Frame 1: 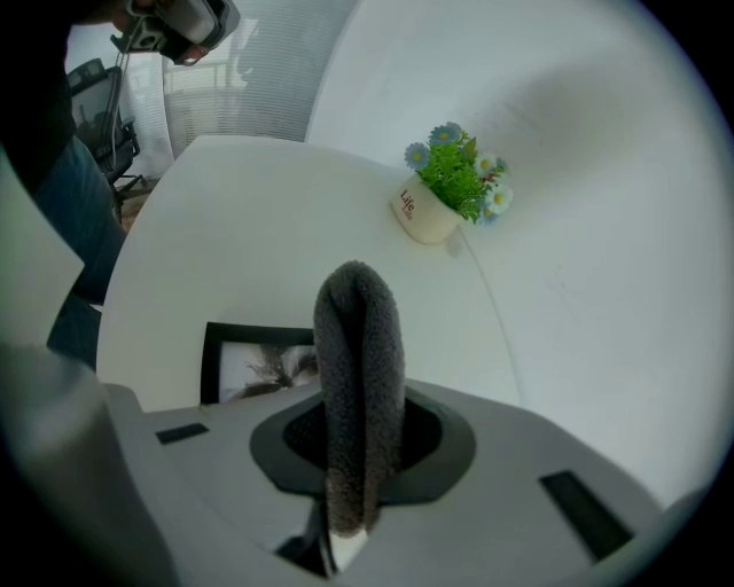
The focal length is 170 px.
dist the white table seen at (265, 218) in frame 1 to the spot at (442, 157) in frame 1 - 24.2 centimeters
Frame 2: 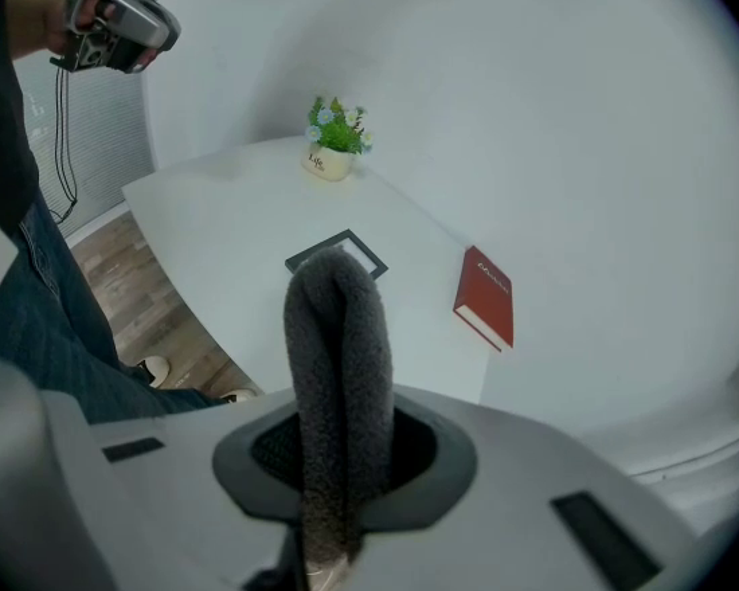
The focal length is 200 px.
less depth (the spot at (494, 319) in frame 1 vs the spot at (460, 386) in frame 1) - the spot at (460, 386) in frame 1
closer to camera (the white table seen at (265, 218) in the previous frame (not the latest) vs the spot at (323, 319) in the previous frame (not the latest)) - the spot at (323, 319) in the previous frame (not the latest)
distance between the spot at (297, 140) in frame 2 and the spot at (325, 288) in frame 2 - 67.0 centimeters
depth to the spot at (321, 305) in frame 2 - 7.8 centimeters
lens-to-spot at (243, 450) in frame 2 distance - 4.6 centimeters
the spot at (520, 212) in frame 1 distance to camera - 25.6 centimeters
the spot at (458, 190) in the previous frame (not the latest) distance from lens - 21.8 centimeters
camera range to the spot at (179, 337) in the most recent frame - 80.8 centimeters
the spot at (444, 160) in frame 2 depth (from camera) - 46.1 centimeters
